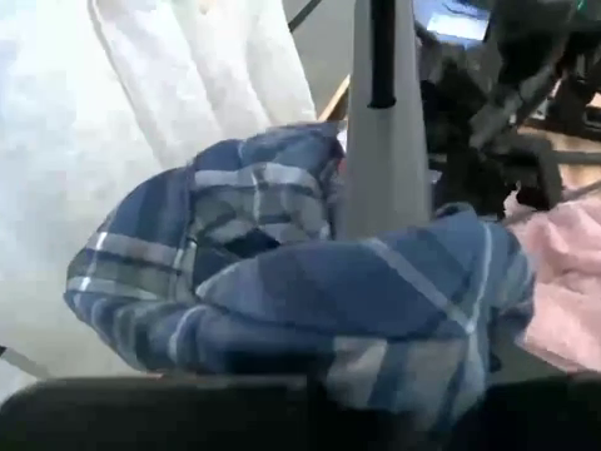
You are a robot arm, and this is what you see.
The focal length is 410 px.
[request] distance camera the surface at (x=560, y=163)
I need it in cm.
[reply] Relative to the camera, the surface at (x=560, y=163) sits at a depth of 61.8 cm.
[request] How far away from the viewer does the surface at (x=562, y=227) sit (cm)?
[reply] Looking through the camera, the surface at (x=562, y=227) is about 49.1 cm away.
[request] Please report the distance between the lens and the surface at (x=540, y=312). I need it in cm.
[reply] Along the camera's viewing axis, the surface at (x=540, y=312) is 41.5 cm out.
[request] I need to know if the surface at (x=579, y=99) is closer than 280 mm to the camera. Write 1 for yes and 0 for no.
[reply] 0
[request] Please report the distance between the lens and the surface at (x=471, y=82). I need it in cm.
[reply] From where the picture was taken, the surface at (x=471, y=82) is about 28.8 cm away.
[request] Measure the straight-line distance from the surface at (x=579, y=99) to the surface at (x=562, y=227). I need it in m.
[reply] The straight-line distance between the surface at (x=579, y=99) and the surface at (x=562, y=227) is 0.269 m.
